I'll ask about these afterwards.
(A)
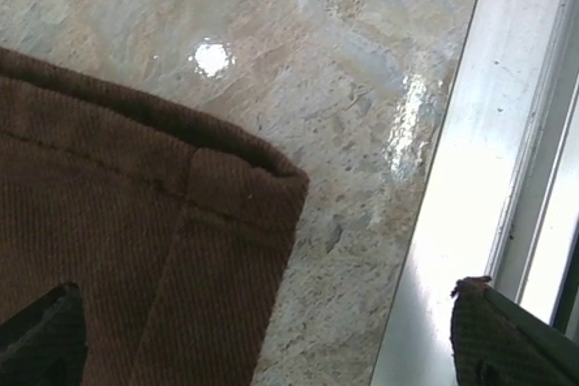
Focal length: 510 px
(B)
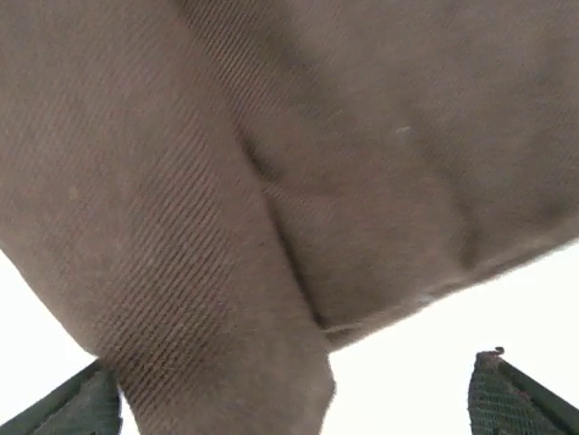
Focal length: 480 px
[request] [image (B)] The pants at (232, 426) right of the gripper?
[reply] no
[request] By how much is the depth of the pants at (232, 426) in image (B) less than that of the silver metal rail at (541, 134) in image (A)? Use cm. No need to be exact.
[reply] 3 centimetres
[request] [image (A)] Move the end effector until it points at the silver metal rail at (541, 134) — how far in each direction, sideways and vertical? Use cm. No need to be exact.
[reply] 7 centimetres right and 2 centimetres up
